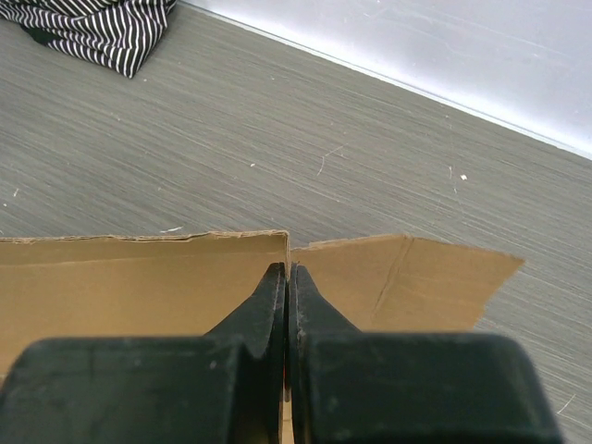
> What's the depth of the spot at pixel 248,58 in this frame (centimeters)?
Close to 51.8 cm.
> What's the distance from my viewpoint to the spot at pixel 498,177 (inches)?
Roughly 17.8 in from the viewpoint.
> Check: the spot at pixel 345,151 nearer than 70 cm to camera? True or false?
True.
